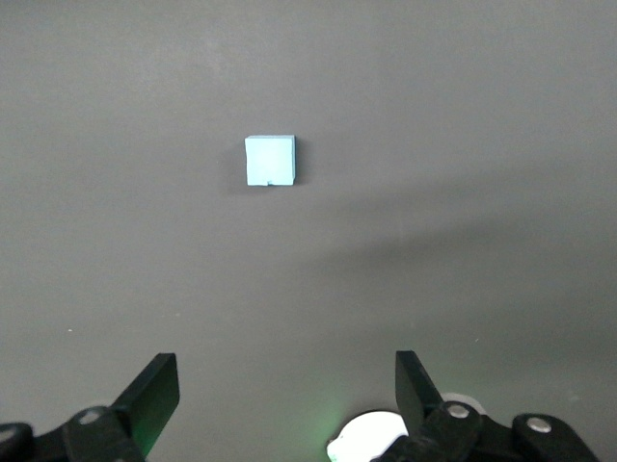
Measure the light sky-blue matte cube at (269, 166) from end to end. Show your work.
True size ≈ 6.2 cm
Endpoints: (269, 136), (269, 184)
Size in the image = 184 - 136 = 48 px
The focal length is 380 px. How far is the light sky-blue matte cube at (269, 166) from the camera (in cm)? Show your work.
Depth = focal length * true size / size in the image = 380 * 6.2 / 48 = 49.1 cm
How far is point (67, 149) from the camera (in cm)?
53.1
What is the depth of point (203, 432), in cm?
69.0
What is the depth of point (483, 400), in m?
0.674
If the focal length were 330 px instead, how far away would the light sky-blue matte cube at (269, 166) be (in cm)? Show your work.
Depth = focal length * true size / size in the image = 330 * 6.2 / 48 = 42.6 cm
